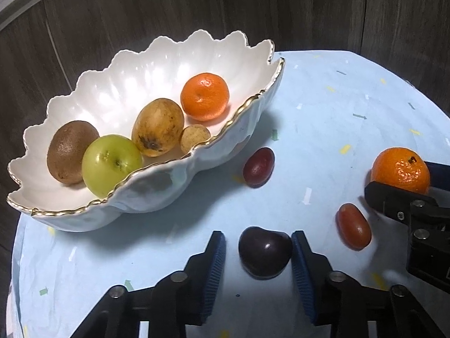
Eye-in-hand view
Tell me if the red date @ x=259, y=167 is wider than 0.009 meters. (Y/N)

Y

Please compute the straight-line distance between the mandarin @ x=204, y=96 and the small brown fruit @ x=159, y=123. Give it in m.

That's roughly 0.055 meters.

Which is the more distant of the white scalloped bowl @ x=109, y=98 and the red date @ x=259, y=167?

The white scalloped bowl, it's more distant.

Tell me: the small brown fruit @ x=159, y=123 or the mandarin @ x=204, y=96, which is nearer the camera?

The closer one is the small brown fruit.

